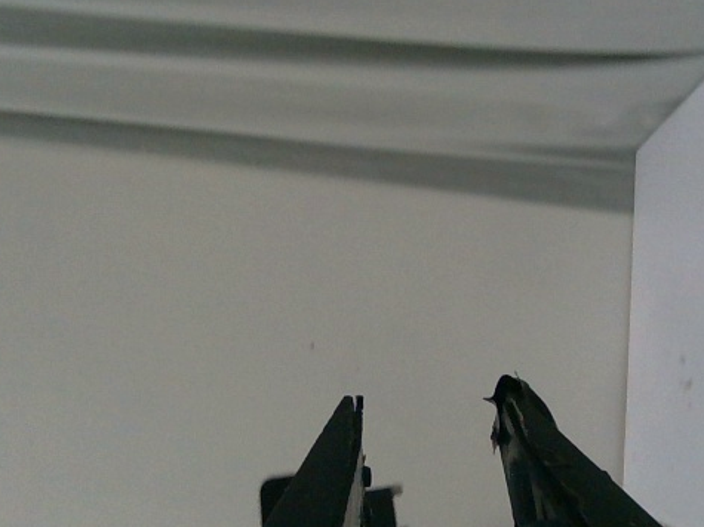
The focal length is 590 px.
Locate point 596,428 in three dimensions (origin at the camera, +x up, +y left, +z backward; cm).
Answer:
(-21.1, -31.2, -74.2)

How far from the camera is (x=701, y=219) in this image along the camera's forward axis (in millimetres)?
605

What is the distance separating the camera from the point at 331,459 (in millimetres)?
81

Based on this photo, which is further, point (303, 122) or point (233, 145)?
point (233, 145)

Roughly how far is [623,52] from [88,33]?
0.53 meters

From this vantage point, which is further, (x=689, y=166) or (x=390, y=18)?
(x=689, y=166)

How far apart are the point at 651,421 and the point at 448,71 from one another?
1.502 feet

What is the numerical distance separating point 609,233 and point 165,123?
613mm

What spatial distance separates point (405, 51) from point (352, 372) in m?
0.40

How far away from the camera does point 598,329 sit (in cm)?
76.5

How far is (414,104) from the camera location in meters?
0.69

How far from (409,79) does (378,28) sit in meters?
0.09

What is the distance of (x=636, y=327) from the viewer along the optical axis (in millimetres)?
738

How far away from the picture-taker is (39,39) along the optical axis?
612mm

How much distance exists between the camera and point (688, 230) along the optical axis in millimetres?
631

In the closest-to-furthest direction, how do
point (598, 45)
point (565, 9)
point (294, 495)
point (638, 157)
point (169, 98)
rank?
point (294, 495) < point (565, 9) < point (598, 45) < point (169, 98) < point (638, 157)

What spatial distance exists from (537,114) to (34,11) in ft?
1.78

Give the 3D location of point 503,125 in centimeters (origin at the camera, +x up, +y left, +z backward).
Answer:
(17.1, -18.7, -73.0)

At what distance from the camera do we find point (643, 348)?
70.8cm

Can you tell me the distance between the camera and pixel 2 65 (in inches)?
26.59

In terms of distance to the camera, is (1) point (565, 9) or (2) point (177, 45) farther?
(2) point (177, 45)

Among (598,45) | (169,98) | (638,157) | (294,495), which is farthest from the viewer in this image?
(638,157)

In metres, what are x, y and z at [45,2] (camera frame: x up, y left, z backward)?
(0.243, 0.285, -0.550)
